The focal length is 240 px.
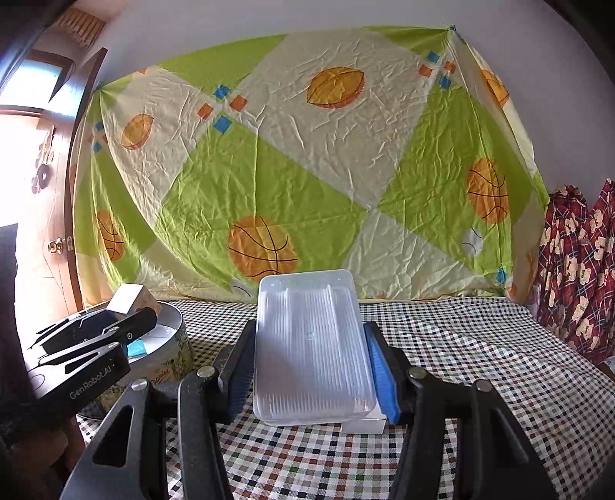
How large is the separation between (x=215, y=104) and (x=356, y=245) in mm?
483

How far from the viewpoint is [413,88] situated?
0.405 meters

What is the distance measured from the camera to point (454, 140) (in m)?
0.417

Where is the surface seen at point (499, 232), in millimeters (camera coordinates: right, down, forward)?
(453, -78, 427)

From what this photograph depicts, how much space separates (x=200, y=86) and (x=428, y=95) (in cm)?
57.0

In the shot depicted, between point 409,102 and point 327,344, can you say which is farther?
point 409,102

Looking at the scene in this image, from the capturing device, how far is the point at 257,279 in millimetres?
521

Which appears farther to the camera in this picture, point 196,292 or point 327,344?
point 196,292

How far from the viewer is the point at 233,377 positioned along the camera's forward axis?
7.7cm

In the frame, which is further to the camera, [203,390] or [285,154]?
[285,154]

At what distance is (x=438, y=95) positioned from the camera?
1.306ft

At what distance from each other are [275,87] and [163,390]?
23.13 inches

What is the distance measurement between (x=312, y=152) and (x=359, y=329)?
440 millimetres

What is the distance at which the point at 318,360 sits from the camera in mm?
98

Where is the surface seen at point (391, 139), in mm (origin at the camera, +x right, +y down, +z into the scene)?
(174, -270, 436)

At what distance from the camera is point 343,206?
0.472 m

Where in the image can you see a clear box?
(311, 347)

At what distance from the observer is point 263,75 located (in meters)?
0.425
